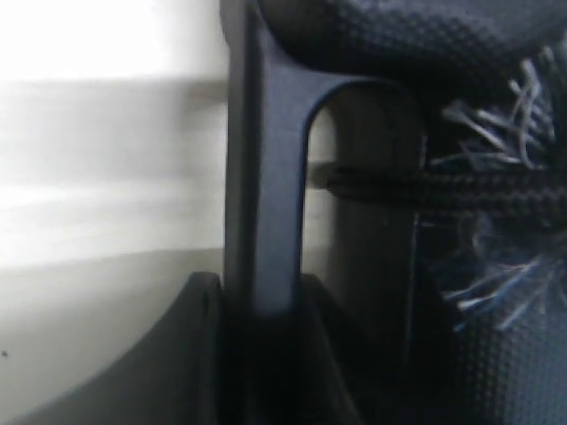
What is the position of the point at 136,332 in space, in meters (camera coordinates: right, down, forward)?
(-0.042, 0.034, 0.147)

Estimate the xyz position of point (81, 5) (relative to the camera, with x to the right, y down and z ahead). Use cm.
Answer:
(-5.2, -5.3, 13.2)

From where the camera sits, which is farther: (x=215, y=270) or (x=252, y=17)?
(x=215, y=270)

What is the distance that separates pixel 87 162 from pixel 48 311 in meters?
0.041

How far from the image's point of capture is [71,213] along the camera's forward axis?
138mm

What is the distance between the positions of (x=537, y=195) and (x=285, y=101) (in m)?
0.059

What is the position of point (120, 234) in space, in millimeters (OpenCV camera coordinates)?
(-45, 6, 142)

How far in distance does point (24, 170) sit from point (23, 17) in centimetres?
3.8

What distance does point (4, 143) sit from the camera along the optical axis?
0.130 metres

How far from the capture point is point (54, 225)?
5.38 inches

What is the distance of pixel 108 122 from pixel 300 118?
6.2 cm

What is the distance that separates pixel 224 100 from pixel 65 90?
1.65 inches

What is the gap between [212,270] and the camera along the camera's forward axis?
0.493 ft

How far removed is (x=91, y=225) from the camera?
0.139 meters

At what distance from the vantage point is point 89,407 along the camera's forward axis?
0.205 ft

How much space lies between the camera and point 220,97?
14.6 centimetres

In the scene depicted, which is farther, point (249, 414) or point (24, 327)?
point (24, 327)

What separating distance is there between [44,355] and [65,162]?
0.053m

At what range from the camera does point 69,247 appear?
13.8 cm

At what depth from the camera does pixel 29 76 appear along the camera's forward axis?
130mm

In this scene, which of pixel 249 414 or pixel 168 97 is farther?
pixel 168 97
